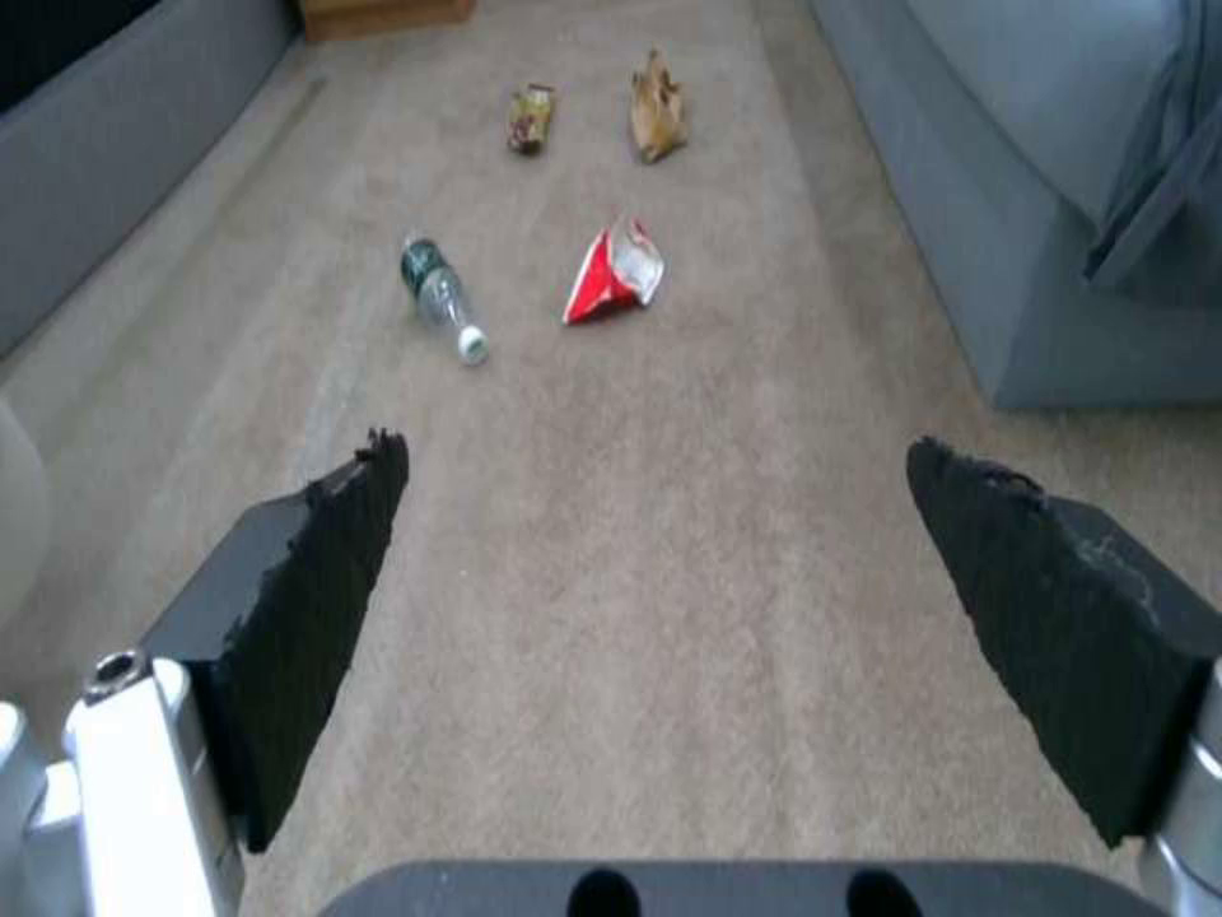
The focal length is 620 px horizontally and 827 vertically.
What's the grasp width for the bottle? 59 millimetres
What distance is the bottle from the camera at? 751 millimetres
